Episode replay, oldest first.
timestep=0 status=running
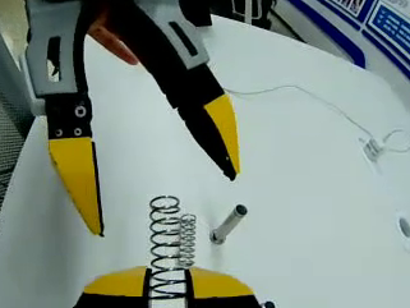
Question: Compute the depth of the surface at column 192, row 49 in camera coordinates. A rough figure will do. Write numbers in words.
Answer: fifteen centimetres

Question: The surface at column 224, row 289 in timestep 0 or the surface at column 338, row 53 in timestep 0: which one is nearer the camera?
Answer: the surface at column 224, row 289 in timestep 0

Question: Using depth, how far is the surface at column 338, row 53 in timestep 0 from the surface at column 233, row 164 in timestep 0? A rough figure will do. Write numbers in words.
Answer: three hundred twenty-seven centimetres

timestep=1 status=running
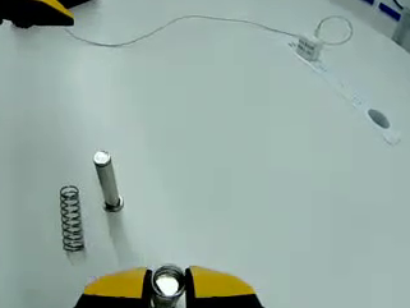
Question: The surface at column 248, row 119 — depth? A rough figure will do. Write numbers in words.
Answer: twenty-nine centimetres

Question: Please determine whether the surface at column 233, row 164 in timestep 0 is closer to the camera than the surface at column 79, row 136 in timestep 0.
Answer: no

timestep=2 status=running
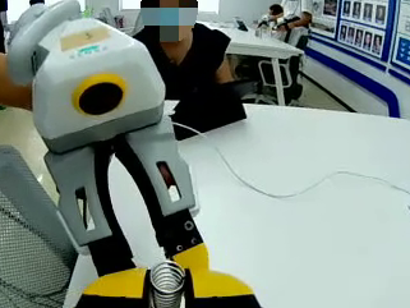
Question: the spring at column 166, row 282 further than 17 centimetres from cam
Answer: no

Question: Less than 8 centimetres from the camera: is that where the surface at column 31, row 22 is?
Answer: no

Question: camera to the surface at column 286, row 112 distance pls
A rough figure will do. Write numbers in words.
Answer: seventy-seven centimetres

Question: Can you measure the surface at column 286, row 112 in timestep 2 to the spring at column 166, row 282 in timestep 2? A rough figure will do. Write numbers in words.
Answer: seventy-three centimetres

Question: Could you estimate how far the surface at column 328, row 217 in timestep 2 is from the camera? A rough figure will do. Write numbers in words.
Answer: forty centimetres

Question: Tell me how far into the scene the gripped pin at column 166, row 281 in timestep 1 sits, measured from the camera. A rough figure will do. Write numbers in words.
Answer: eleven centimetres

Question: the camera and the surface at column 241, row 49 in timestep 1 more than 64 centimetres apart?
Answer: no

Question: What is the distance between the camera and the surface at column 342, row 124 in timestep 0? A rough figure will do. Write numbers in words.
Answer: fifty-three centimetres

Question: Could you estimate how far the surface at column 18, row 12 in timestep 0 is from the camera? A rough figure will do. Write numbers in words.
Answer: one hundred ninety-nine centimetres

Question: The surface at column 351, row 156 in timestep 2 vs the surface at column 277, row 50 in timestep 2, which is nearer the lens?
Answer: the surface at column 351, row 156 in timestep 2

